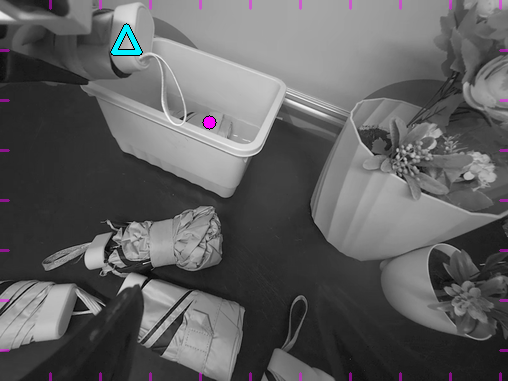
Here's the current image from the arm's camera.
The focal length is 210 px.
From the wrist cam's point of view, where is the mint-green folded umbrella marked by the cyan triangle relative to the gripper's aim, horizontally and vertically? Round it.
Left by 4 inches; up by 4 inches.
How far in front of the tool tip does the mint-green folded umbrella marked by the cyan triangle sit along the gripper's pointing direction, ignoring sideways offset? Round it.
6 inches.
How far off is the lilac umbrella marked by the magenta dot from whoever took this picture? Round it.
19 inches.
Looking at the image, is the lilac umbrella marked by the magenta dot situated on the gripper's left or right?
Left.
